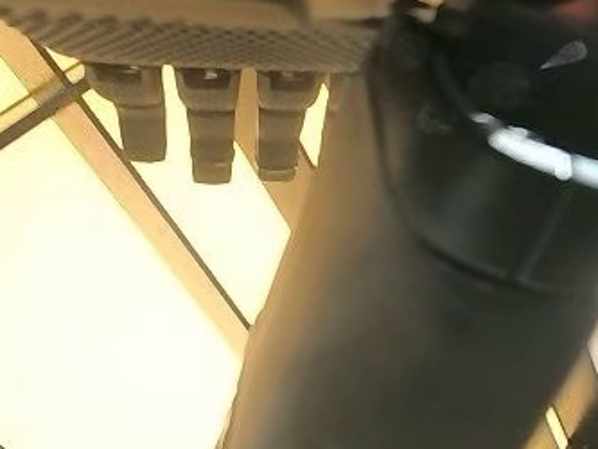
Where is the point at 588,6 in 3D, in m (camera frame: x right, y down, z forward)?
(0.030, -0.023, 0.058)

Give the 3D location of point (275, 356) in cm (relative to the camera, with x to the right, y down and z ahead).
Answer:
(-0.3, 1.7, 7.1)

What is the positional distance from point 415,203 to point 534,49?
0.02m

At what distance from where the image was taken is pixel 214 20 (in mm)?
64

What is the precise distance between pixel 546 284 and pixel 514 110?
1.7cm

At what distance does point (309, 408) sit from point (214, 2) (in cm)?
4.8

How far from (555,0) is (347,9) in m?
0.02

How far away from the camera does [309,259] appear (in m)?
0.07

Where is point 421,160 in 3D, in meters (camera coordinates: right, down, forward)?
(0.012, -0.006, 0.053)

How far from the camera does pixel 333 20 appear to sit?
64 mm

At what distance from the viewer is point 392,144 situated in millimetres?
55

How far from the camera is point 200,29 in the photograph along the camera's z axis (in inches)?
2.67

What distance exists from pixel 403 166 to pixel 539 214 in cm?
1.3

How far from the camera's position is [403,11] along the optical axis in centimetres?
5.7

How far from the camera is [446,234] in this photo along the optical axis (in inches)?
2.07

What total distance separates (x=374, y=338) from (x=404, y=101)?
25mm

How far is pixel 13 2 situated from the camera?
0.06 metres

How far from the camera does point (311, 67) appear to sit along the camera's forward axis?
0.251ft
